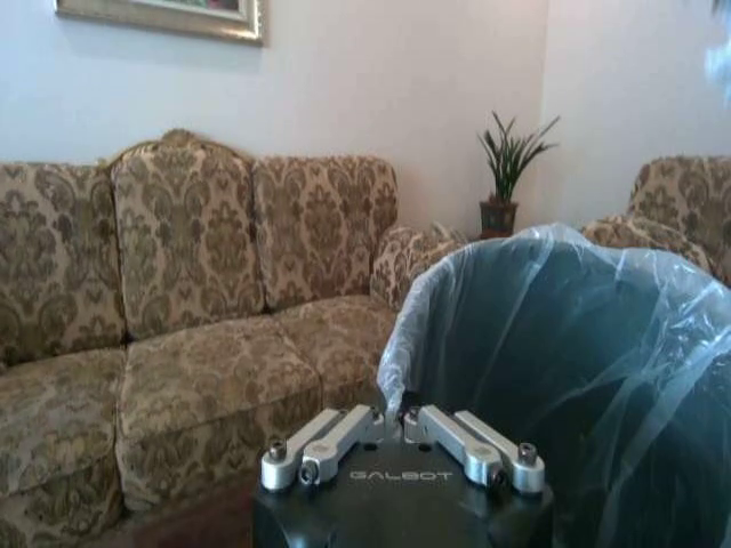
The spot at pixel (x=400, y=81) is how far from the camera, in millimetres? 2246 mm.
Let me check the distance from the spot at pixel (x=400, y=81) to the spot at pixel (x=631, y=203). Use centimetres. 131.7 cm.
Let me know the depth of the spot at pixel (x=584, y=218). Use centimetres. 268.4 cm.
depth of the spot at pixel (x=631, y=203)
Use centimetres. 167.4 cm.
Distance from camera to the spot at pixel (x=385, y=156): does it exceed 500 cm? No.
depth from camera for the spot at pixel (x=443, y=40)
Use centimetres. 236.3 cm.
